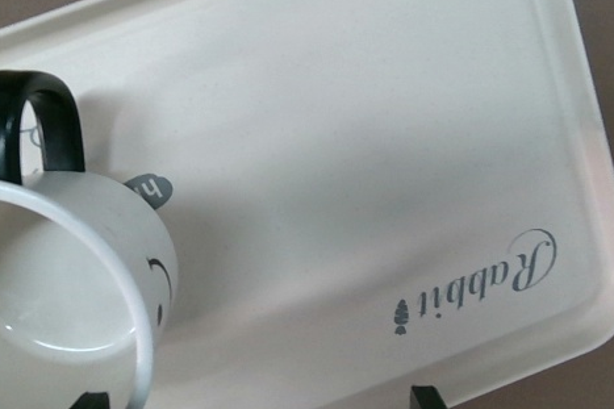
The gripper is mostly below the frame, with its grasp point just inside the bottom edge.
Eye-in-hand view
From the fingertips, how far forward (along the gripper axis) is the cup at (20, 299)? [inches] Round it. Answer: about 2in
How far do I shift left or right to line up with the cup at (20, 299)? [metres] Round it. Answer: left by 0.11m
